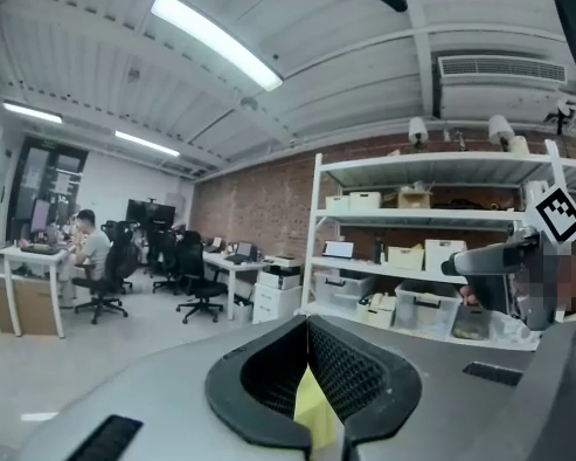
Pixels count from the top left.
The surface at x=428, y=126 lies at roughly 1.41 m from the camera.
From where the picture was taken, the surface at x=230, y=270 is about 2.28 m away.
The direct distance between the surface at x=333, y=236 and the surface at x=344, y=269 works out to 0.52 m.
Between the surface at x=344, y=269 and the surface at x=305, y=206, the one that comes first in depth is the surface at x=344, y=269.
